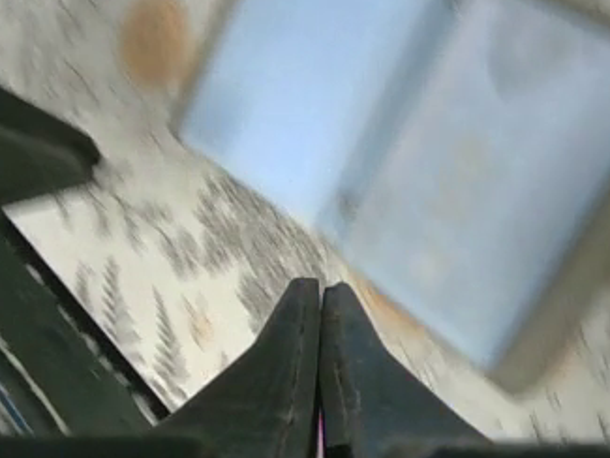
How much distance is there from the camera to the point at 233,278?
295 mm

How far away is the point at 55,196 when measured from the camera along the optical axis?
233mm

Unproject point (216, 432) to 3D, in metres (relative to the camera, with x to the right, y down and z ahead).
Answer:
(-0.008, 0.020, 0.079)

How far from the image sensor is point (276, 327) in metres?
0.116

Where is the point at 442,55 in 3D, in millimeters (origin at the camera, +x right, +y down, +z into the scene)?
(39, -50, 230)

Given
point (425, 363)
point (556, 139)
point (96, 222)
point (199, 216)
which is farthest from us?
point (96, 222)

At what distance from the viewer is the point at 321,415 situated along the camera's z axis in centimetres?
8.7

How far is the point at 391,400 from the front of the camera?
8.9 cm

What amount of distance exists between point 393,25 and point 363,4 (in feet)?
0.038

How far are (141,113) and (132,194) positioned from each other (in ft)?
0.107

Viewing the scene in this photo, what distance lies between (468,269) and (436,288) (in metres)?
0.011

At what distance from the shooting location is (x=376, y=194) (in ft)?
0.803

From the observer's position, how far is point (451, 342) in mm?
230

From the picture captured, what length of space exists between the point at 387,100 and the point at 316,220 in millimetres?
46

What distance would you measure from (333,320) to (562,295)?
0.372ft

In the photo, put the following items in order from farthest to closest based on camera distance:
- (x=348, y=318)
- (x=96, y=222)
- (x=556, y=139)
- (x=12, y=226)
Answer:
(x=12, y=226), (x=96, y=222), (x=556, y=139), (x=348, y=318)

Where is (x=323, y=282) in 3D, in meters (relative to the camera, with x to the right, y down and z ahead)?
(0.006, 0.017, 0.270)

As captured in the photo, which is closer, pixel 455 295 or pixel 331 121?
pixel 455 295

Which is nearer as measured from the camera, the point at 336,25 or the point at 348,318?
the point at 348,318

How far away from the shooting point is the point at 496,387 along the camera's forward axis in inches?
9.10

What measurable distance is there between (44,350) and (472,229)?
0.721 ft

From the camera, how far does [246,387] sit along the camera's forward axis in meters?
0.093

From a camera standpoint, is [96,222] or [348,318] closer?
[348,318]
